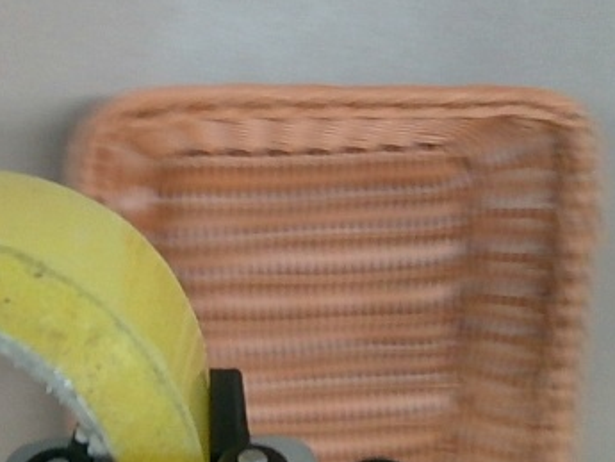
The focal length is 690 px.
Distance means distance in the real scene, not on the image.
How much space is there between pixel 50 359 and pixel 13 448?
0.289 metres

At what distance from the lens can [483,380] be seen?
40.7cm

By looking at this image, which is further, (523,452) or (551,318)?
(523,452)

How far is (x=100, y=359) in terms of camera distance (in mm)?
113

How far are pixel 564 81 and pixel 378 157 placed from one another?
11.8cm

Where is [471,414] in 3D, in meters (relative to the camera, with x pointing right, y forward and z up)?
(0.090, 0.417, -0.102)

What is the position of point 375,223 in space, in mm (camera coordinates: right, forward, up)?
(36, 386, 5)

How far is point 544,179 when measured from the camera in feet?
1.187

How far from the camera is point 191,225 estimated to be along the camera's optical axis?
35.8cm

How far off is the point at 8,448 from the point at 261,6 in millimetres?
267

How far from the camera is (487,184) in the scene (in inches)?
15.23

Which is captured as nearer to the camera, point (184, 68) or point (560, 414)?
point (184, 68)

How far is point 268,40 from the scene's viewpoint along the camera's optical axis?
351mm

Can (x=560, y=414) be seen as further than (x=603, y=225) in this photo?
No

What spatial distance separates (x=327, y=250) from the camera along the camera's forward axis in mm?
383

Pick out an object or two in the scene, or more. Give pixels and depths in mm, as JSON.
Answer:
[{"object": "basket", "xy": [353, 261], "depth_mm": 388}, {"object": "tape", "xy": [6, 272], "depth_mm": 107}]

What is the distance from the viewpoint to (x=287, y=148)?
0.359 m

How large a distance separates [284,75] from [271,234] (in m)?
0.084
